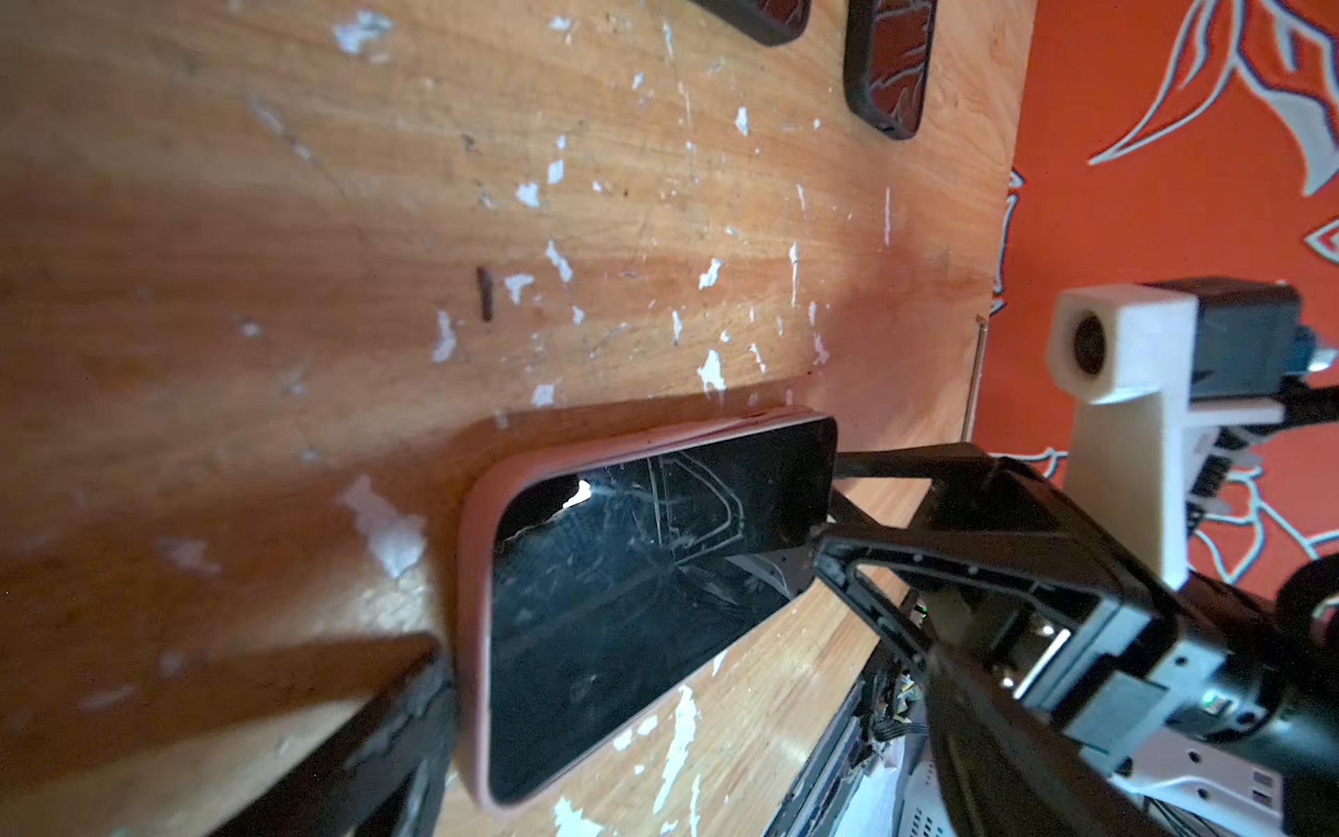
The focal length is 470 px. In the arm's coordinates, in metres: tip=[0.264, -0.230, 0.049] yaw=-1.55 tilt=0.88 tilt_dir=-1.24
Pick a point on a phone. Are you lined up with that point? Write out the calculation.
Phone: pixel (634, 550)
Spot straight below the gripper: (590, 615)
Gap right in the image: about 0.015 m
Gap up in the image: about 0.010 m
Image right, in the arm's axes = (cos(yaw), sin(yaw)) = (cos(-1.55), sin(-1.55)) = (0.021, -1.000)
Image up, in the arm's axes = (-sin(yaw), cos(yaw)) = (1.000, 0.021)
Move = gap right * image right + gap up * image up = 0.015 * (0.021, -1.000) + 0.010 * (1.000, 0.021) = (0.010, -0.015) m
New position = tip + move = (0.264, -0.230) + (0.010, -0.015) = (0.274, -0.245) m
Length of the move = sqrt(0.010^2 + (-0.015)^2) = 0.018 m
Lined up (within 0.02 m)? 0.018 < 0.02, so yes
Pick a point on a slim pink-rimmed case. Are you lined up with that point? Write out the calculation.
Slim pink-rimmed case: pixel (527, 469)
Spot straight below the gripper: (590, 615)
Gap right in the image: about -0.012 m
Gap up in the image: about 0.037 m
Image right, in the arm's axes = (cos(yaw), sin(yaw)) = (cos(-1.55), sin(-1.55)) = (0.021, -1.000)
Image up, in the arm's axes = (-sin(yaw), cos(yaw)) = (1.000, 0.021)
Move = gap right * image right + gap up * image up = -0.012 * (0.021, -1.000) + 0.037 * (1.000, 0.021) = (0.037, 0.013) m
New position = tip + move = (0.264, -0.230) + (0.037, 0.013) = (0.301, -0.217) m
Length of the move = sqrt(0.037^2 + 0.013^2) = 0.039 m
Lined up (within 0.02 m)? 0.039 >= 0.02, so no
